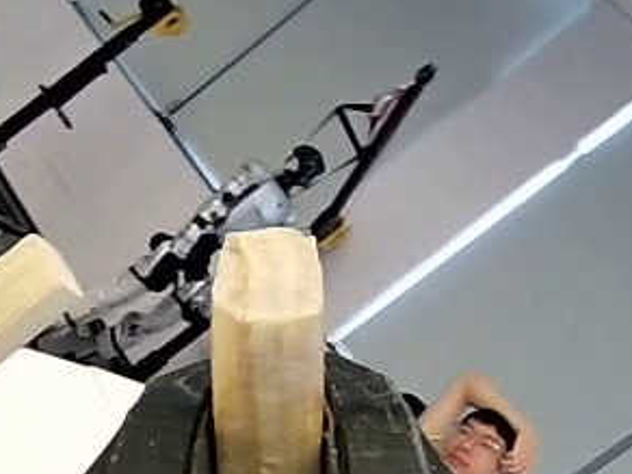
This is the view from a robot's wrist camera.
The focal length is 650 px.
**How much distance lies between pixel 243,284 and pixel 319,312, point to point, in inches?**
It comes to 0.4 inches.

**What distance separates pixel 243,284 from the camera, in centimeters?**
The camera is 7.7 centimeters from pixel 243,284.

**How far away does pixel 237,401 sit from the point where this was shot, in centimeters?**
The depth is 7.2 centimeters.

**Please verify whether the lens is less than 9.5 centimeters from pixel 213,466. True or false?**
true

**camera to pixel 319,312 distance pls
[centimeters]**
It's about 7.2 centimeters away.

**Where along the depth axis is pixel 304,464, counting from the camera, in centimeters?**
It's 7.3 centimeters away.

